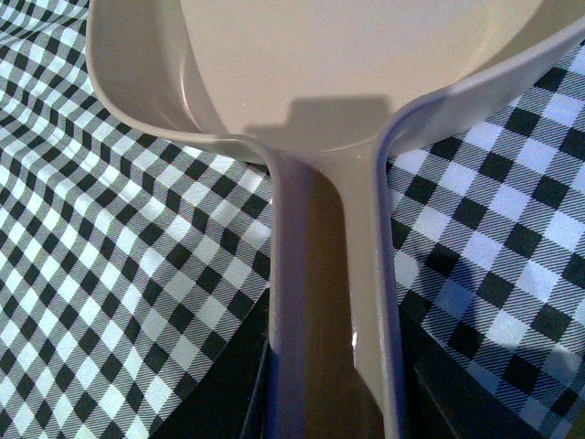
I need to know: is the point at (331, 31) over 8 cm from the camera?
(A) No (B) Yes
B
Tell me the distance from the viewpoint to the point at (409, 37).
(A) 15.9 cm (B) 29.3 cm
A
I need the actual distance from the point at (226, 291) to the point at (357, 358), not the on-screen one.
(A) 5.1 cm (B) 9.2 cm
B
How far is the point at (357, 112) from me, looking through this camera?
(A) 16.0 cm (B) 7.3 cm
A
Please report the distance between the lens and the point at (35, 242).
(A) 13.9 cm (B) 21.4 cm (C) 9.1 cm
B
